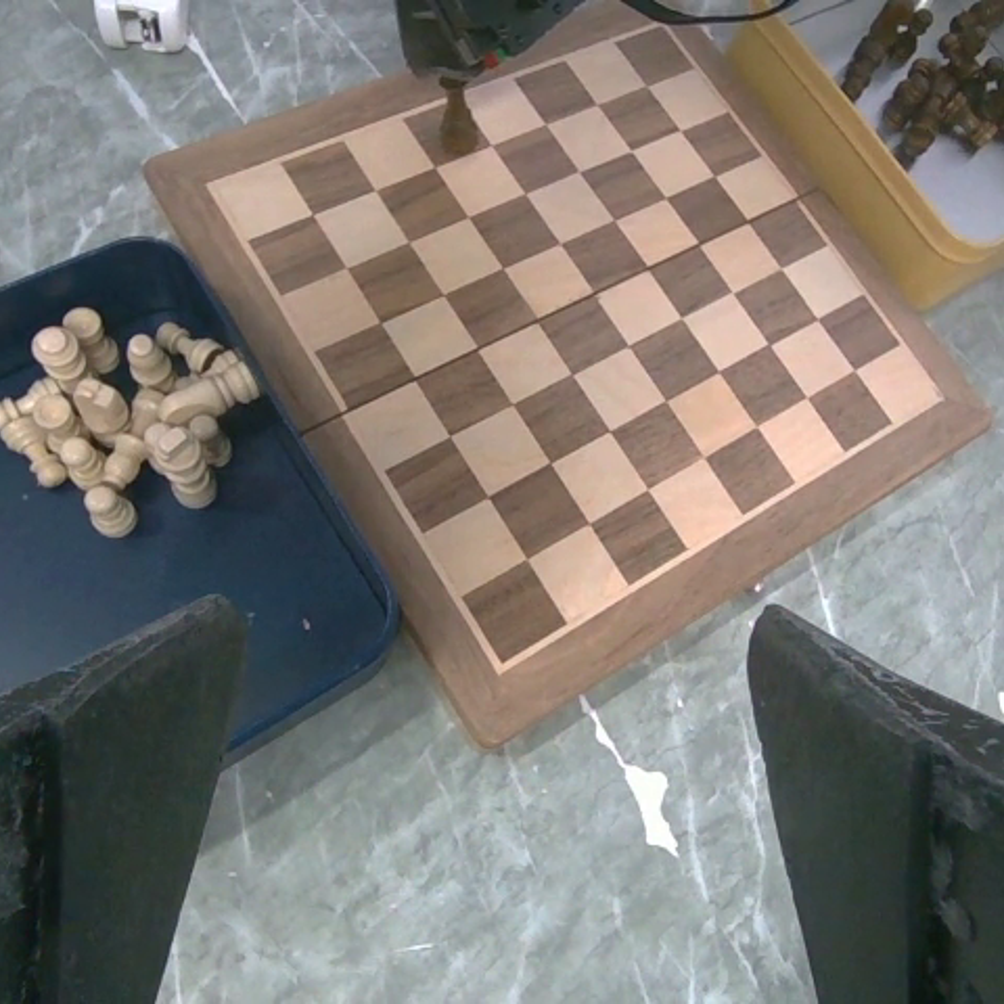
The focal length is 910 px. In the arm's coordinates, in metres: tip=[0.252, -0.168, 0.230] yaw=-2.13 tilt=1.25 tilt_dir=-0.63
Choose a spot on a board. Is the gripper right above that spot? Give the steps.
Board: pixel (601, 364)
Going straight down, the gripper lands at: (403, 745)
Error right in the image ≈ 0.075 m
Error up in the image ≈ 0.161 m
Image right, in the arm's axes = (cos(yaw), sin(yaw)) = (cos(-2.13), sin(-2.13)) = (-0.531, -0.848)
Image up, in the arm's axes = (-sin(yaw), cos(yaw)) = (0.848, -0.531)
Move = error right * image right + error up * image up = 0.075 * (-0.531, -0.848) + 0.161 * (0.848, -0.531) = (0.097, -0.149) m
New position = tip + move = (0.252, -0.168) + (0.097, -0.149) = (0.349, -0.317) m
Distance to move = sqrt(0.097^2 + (-0.149)^2) = 0.178 m
Lined up (within 0.02 m)? 0.178 >= 0.02, so no
